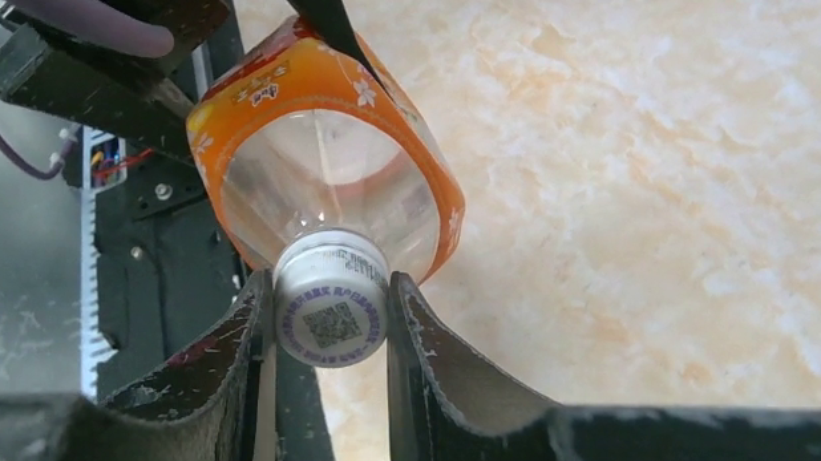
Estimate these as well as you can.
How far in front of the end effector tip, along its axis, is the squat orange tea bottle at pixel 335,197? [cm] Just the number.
3.0
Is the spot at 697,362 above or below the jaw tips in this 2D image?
below
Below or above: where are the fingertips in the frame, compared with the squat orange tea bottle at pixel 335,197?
below
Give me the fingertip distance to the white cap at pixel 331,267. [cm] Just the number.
1.4
